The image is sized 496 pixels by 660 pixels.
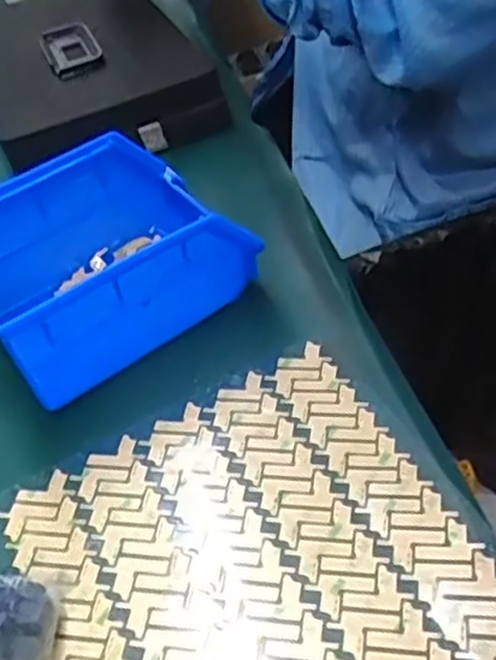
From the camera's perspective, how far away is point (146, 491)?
344 mm

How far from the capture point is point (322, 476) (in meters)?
0.332

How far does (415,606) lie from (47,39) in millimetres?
510

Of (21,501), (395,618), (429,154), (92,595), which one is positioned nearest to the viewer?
(395,618)

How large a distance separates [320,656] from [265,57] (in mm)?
1140

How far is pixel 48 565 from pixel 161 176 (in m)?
0.227

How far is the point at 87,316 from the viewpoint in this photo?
35.5 centimetres

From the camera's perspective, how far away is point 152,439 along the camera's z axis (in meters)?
0.363

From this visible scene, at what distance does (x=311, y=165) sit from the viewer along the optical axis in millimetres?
728

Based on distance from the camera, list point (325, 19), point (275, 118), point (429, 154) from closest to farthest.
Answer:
point (325, 19) → point (429, 154) → point (275, 118)

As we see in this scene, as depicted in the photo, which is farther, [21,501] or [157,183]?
[157,183]

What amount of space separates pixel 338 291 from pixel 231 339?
0.063 metres

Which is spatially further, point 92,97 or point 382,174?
point 382,174

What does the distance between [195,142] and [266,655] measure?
14.06 inches

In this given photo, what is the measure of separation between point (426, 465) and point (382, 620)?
2.62 inches

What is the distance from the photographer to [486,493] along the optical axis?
76.0 cm

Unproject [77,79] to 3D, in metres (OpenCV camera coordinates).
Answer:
(-0.125, -0.183, 0.539)

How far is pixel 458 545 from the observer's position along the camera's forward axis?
0.297m

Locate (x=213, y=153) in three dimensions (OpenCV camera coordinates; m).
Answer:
(-0.025, -0.127, 0.529)

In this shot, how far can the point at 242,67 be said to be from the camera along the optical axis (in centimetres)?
125.6

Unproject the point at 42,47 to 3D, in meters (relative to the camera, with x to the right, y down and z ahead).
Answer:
(-0.162, -0.223, 0.580)

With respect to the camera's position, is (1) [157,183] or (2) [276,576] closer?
(2) [276,576]

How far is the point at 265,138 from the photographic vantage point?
1.706 feet
